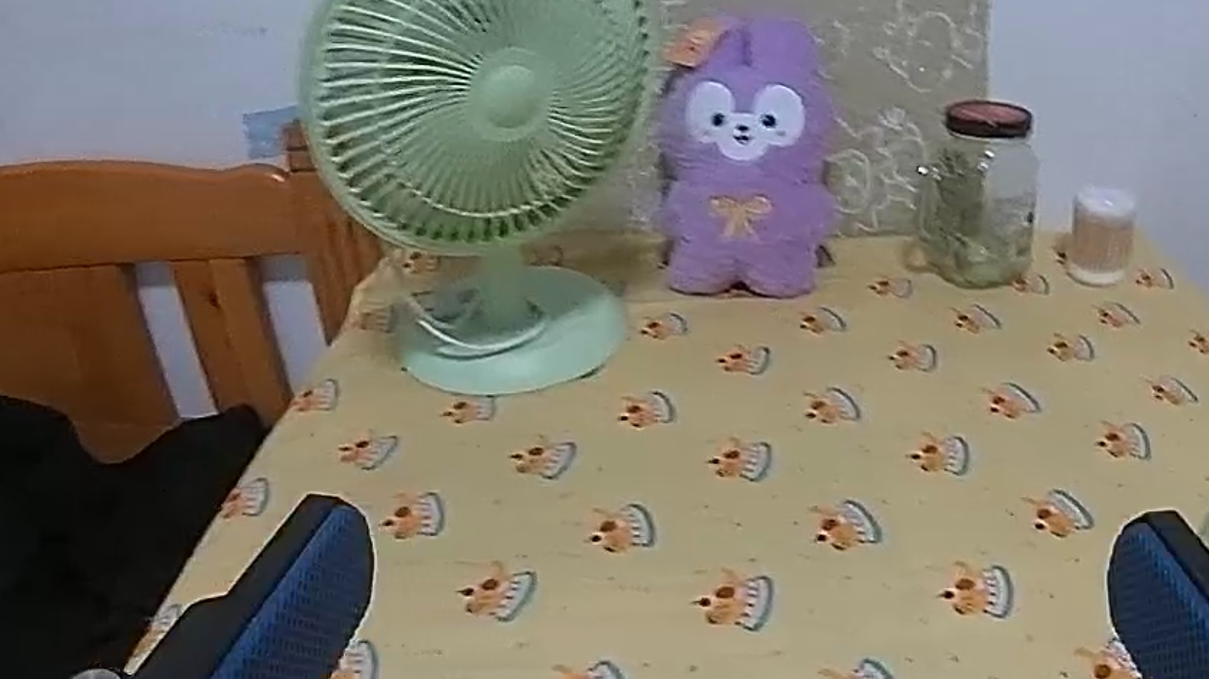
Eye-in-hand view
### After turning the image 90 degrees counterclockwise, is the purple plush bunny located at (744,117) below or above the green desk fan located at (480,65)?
Above.

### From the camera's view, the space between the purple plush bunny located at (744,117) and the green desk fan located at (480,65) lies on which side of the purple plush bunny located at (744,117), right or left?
Left.

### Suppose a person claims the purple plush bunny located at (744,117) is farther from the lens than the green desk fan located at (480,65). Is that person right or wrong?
Right.

